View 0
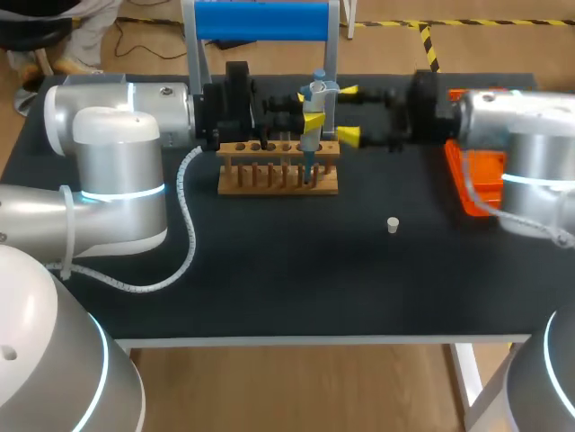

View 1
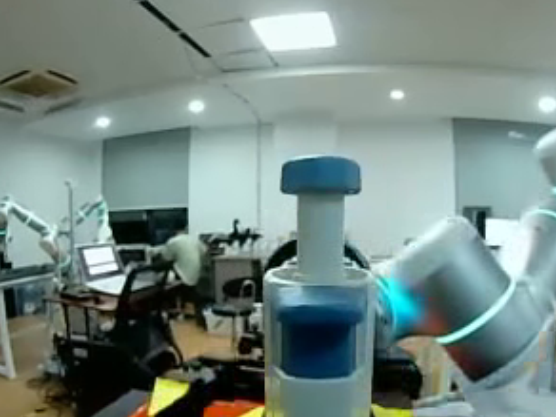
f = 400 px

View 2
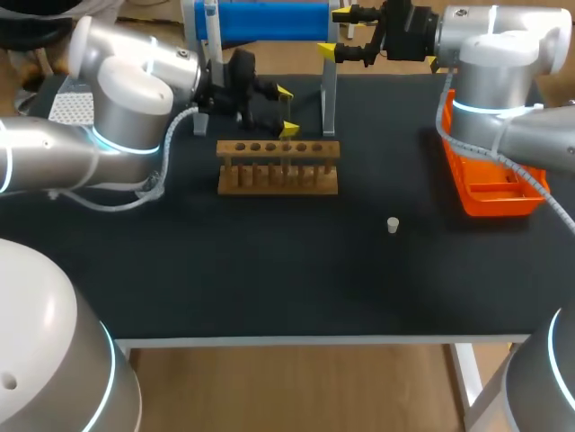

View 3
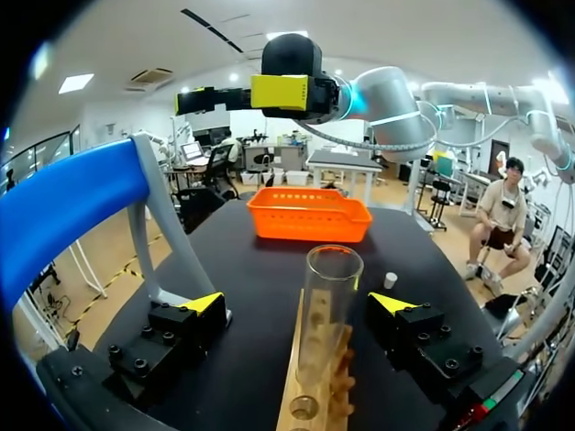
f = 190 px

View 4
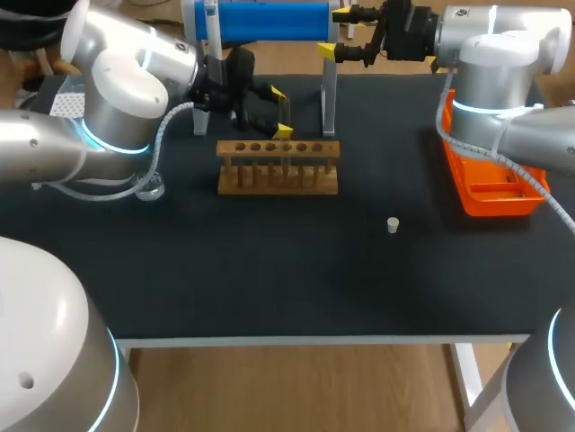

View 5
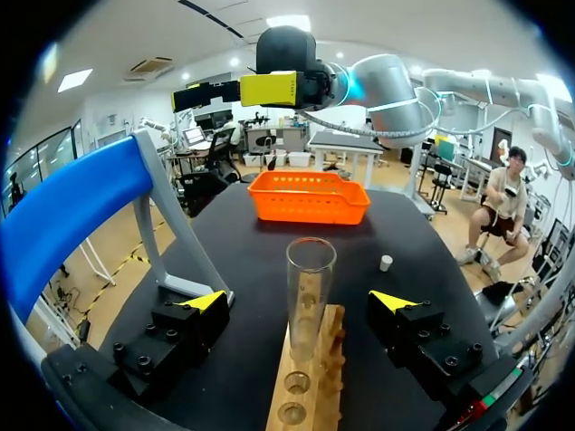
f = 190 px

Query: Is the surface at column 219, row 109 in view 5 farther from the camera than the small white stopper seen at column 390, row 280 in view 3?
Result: yes
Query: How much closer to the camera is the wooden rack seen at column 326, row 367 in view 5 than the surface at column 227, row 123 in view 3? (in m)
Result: 4.95
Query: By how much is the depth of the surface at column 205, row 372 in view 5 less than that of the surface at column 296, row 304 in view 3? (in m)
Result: 0.12
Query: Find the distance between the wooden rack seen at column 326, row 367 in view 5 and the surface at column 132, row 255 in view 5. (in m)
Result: 2.09
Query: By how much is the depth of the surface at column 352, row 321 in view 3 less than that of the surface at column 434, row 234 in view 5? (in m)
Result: 0.17
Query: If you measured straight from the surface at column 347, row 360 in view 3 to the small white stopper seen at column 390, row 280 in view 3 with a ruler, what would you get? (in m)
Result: 0.20
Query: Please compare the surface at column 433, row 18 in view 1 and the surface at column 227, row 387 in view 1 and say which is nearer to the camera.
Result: surface at column 227, row 387 in view 1
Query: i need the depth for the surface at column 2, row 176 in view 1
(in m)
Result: 4.30
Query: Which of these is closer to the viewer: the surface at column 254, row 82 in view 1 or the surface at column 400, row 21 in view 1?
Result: surface at column 400, row 21 in view 1
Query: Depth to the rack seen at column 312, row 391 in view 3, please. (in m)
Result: 0.10
